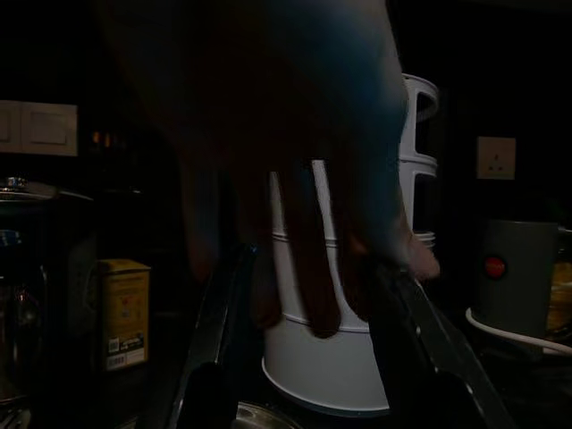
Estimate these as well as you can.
Query: From the camera, how far is point [269, 107]? Round it.
Result: Looks like 10 centimeters.
Query: Estimate the distance from the camera to point [187, 385]. Round it.
Result: 6 centimeters, roughly.
Query: Point [222, 40] and point [87, 266]: how much farther off is the second one? Round it.
Result: The gap is 34 centimeters.
Query: Which one's further back, point [180, 55] or point [553, 256]?
Result: Point [553, 256].
Query: At what distance from the camera does point [542, 344] appear? Round it.
Result: Looks like 58 centimeters.
